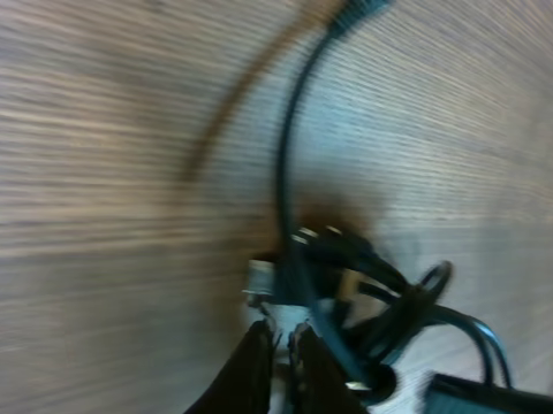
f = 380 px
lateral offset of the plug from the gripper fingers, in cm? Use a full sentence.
Lining my fingers up with the plug takes a sideways move of 2.1 cm right.

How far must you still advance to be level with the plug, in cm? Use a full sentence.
Along the gripper's pointing direction, the plug lies ahead of the fingertips by 8.6 cm.

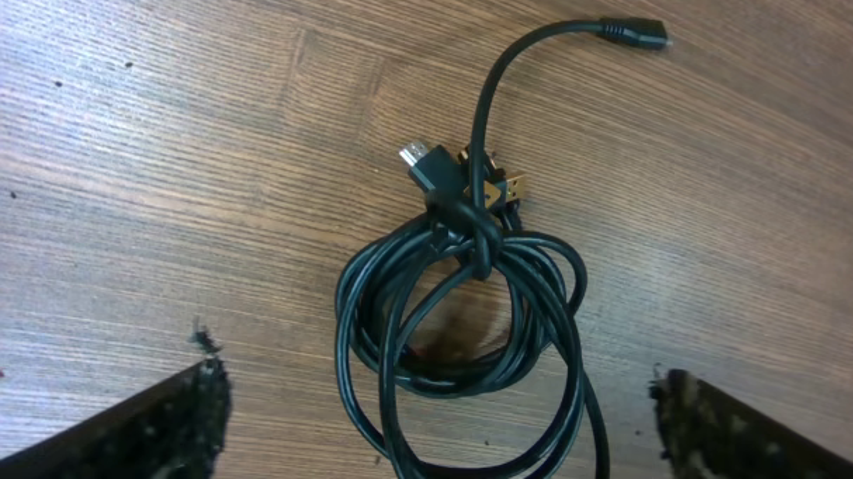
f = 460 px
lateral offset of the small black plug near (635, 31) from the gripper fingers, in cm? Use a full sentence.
Lining my fingers up with the small black plug near (635, 31) takes a sideways move of 9.5 cm right.

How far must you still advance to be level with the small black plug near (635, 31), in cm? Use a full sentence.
Along the gripper's pointing direction, the small black plug near (635, 31) lies ahead of the fingertips by 18.1 cm.

